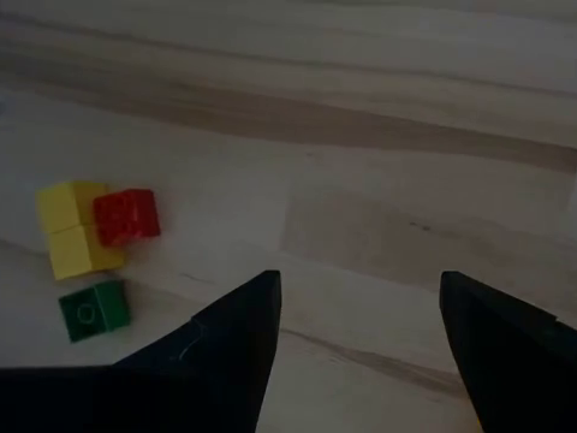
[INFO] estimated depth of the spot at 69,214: 26.0 centimetres.
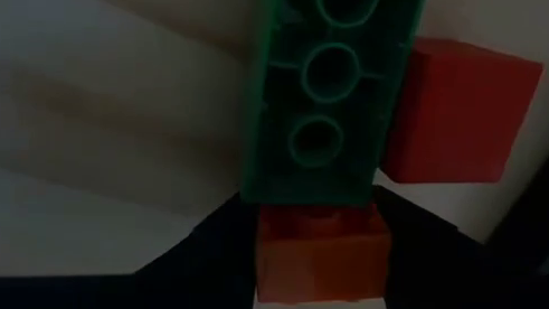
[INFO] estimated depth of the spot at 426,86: 7.3 centimetres.
